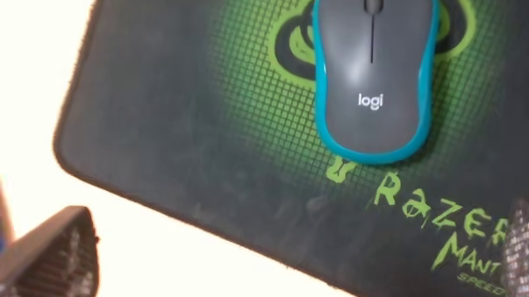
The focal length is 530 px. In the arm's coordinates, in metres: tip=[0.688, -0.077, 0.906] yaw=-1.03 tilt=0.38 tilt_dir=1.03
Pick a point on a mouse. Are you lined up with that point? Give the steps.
Mouse: pixel (375, 12)
Where the gripper would land: (339, 153)
Error right in the picture ≈ 0.016 m
Error up in the picture ≈ 0.067 m
Picture right, in the arm's axes = (cos(yaw), sin(yaw)) = (cos(-1.03), sin(-1.03)) = (0.515, -0.857)
Picture up, in the arm's axes = (-sin(yaw), cos(yaw)) = (0.857, 0.515)
Move = error right × picture right + error up × picture up = 0.016 × (0.515, -0.857) + 0.067 × (0.857, 0.515) = (0.066, 0.021) m
Goal = tip + move = (0.688, -0.077) + (0.066, 0.021) = (0.754, -0.056) m
Length of the move = √(0.066² + 0.021²) = 0.069 m
Lined up (within 0.02 m)? 0.069 ≥ 0.02, so no
